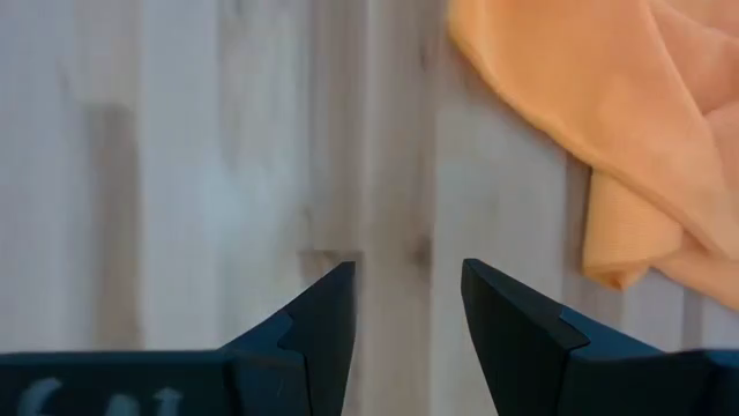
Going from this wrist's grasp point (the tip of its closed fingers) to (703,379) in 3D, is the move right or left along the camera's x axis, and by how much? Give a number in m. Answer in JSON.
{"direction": "right", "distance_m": 0.022}

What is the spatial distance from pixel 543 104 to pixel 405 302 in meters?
0.149

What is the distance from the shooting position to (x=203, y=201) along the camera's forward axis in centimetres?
22.0

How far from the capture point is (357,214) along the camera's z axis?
229 mm

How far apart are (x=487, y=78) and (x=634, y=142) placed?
0.318 feet

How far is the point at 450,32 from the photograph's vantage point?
0.210 metres

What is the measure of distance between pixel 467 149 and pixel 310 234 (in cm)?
11.1

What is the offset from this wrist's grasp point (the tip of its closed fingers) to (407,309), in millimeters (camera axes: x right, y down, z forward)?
(11, 42, 126)

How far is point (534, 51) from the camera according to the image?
0.227 meters

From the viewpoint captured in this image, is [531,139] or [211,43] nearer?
[211,43]

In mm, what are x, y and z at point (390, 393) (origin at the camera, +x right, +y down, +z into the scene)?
(11, 116, 238)

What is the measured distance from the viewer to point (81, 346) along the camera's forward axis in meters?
0.217

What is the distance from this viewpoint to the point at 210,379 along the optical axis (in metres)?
0.035

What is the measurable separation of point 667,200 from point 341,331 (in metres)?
0.237

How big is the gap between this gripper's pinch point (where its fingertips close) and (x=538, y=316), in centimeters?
4.5

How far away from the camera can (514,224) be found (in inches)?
9.45

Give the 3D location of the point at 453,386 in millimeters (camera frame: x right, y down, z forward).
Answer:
(52, 113, 242)

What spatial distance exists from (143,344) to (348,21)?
228mm

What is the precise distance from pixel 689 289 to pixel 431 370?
188 mm

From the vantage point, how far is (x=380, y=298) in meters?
0.234

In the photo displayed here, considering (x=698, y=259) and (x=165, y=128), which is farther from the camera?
(x=698, y=259)

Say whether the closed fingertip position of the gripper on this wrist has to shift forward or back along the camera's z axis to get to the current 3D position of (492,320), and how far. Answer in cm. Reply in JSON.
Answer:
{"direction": "back", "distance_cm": 2.6}

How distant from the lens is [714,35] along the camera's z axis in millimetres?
233

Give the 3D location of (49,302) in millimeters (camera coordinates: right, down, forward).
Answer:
(-187, 52, 214)

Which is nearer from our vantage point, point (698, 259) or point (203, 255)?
point (203, 255)
